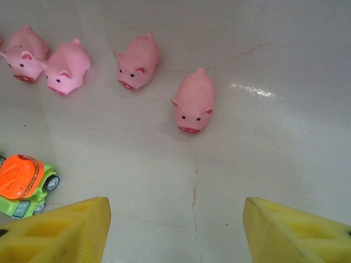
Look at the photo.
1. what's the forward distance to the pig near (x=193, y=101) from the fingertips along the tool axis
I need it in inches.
That'd be 3.3 in.
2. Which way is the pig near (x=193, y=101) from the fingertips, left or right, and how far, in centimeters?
Around 1.2 cm to the right.
